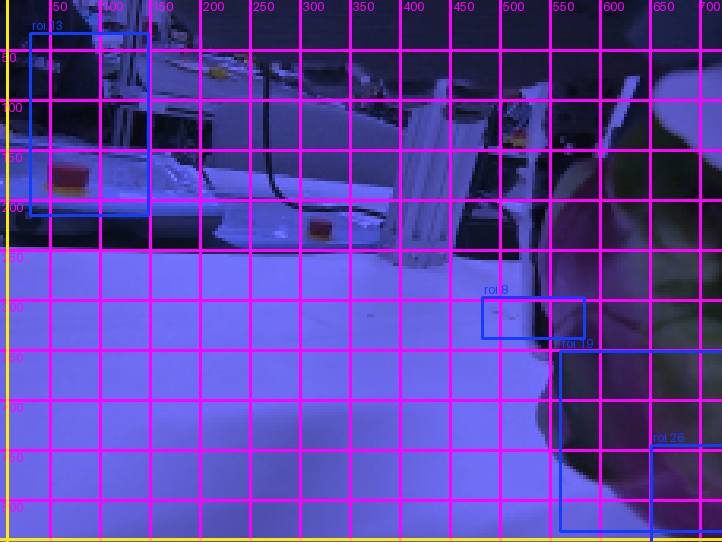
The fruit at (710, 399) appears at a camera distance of 11.4 centimeters.
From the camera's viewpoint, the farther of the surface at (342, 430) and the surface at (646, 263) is the surface at (342, 430).
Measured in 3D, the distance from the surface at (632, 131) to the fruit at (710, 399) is 4.9 centimeters.
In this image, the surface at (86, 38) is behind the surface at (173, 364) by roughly 90.5 centimeters.
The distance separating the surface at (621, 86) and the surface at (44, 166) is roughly 55.5 centimeters.
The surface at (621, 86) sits 16.3 centimeters from the camera.
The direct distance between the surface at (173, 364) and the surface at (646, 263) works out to 28.6 centimeters.
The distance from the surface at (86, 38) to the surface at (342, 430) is 115.1 centimeters.
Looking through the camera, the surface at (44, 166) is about 61.1 centimeters away.
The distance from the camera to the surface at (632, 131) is 12.9 centimeters.
